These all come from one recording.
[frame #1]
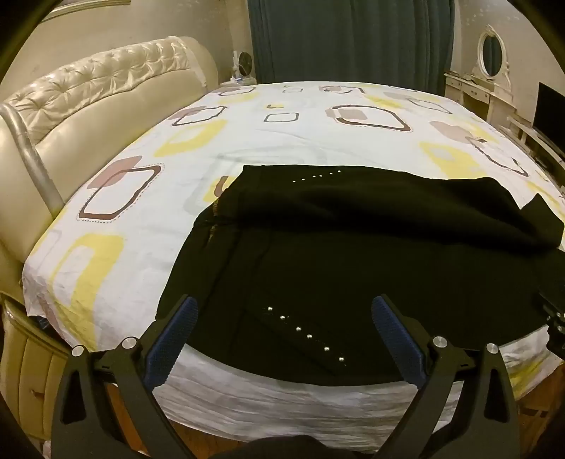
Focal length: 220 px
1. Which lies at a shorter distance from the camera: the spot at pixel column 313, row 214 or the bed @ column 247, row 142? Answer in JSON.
{"result": "spot at pixel column 313, row 214"}
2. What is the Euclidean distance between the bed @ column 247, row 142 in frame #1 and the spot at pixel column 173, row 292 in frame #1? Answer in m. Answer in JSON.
{"result_m": 0.407}
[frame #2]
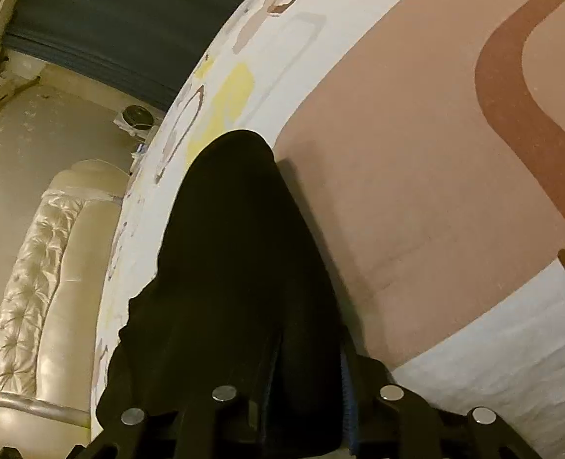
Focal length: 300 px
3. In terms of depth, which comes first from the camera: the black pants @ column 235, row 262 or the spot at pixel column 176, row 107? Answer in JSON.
{"result": "black pants @ column 235, row 262"}
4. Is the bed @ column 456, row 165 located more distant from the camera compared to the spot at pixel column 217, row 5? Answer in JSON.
{"result": false}
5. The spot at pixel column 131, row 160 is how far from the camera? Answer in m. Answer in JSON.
{"result_m": 2.321}
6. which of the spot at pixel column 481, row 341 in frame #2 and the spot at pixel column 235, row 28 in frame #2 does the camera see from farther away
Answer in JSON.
{"result": "spot at pixel column 235, row 28 in frame #2"}
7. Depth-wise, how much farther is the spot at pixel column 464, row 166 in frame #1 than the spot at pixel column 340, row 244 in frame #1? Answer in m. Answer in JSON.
{"result_m": 0.124}
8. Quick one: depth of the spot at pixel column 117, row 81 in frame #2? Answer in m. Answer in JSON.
{"result_m": 2.453}
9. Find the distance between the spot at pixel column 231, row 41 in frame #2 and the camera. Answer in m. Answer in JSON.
{"result_m": 0.662}
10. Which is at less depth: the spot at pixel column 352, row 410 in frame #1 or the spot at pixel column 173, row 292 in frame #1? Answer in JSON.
{"result": "spot at pixel column 352, row 410 in frame #1"}
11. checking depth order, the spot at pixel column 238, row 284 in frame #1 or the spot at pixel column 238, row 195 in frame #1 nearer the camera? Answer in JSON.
{"result": "spot at pixel column 238, row 284 in frame #1"}
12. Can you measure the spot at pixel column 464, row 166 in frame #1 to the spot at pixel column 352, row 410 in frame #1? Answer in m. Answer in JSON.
{"result_m": 0.533}
